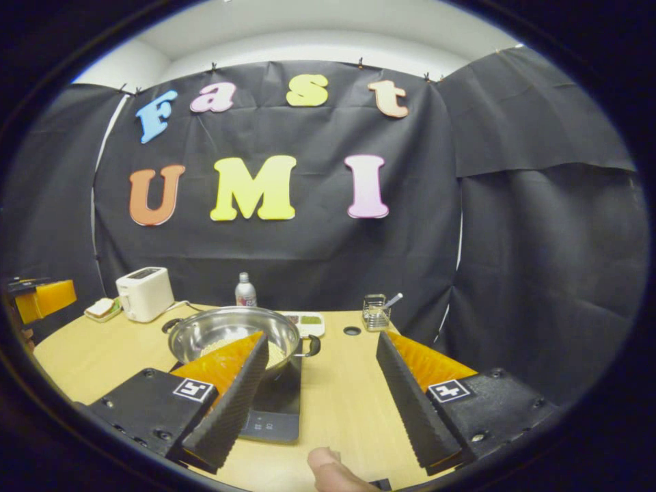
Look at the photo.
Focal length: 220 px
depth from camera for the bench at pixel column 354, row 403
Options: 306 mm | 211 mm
306 mm
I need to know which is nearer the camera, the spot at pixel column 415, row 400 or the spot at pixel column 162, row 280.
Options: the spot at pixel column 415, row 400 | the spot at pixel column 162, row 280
the spot at pixel column 415, row 400
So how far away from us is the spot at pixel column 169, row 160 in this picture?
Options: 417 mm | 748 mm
748 mm
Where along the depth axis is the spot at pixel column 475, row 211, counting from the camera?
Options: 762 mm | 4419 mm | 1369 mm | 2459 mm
762 mm
